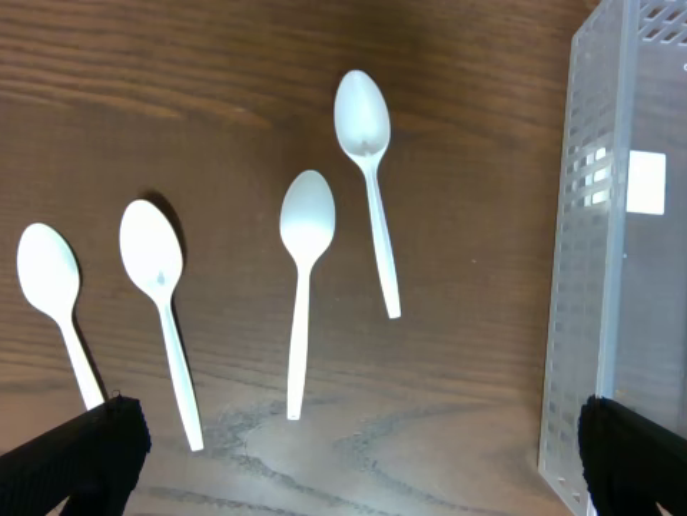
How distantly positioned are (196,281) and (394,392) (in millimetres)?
154

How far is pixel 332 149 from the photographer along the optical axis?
325 millimetres

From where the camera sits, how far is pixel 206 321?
0.317m

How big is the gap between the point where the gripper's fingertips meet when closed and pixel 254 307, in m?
0.232

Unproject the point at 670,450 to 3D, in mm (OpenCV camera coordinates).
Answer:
(49, 29, 68)

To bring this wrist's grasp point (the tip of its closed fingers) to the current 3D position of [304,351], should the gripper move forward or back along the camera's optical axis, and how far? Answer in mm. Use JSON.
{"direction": "forward", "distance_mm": 223}

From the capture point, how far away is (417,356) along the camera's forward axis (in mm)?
320

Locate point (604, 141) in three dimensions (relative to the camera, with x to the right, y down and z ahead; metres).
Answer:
(0.151, -0.067, 0.263)

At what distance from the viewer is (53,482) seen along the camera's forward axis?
0.230 feet

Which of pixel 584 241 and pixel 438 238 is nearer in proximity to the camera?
pixel 584 241

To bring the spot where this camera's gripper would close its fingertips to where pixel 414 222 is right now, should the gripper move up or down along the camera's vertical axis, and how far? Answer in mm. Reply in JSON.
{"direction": "up", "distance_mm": 58}

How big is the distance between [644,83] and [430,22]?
16.4 cm

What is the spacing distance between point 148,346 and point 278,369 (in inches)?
3.48

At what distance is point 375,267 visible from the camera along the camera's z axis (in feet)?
1.058

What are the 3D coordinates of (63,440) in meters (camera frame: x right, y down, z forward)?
(-0.044, 0.029, 0.073)

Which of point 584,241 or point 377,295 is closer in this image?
point 584,241

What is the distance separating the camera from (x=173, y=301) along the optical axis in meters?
0.317

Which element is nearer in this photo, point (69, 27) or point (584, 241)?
point (584, 241)

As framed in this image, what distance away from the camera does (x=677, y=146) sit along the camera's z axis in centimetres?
33.2

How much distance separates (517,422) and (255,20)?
336 millimetres

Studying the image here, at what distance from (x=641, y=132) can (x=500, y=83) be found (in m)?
0.110

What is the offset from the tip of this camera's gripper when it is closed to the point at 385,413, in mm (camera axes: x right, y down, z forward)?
(27, 73, 223)

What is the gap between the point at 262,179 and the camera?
32.2cm

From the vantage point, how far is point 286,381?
1.039 feet

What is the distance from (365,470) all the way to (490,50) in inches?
12.18
